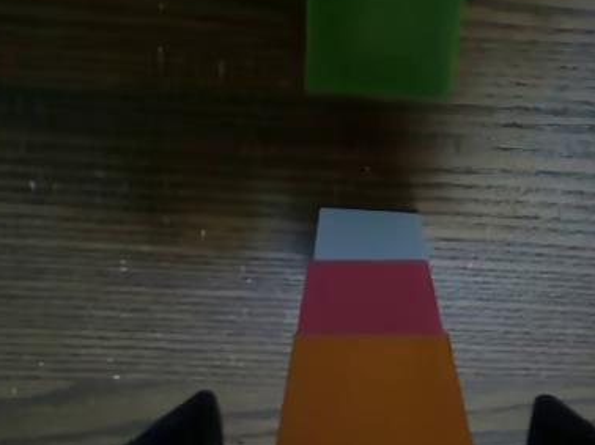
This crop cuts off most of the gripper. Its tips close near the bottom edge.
[INFO] range to the white cube at (370, 235): 0.120 meters.
[INFO] range to the red cube at (370, 297): 0.094 meters.
[INFO] range to the green cube at (384, 22): 0.083 meters.
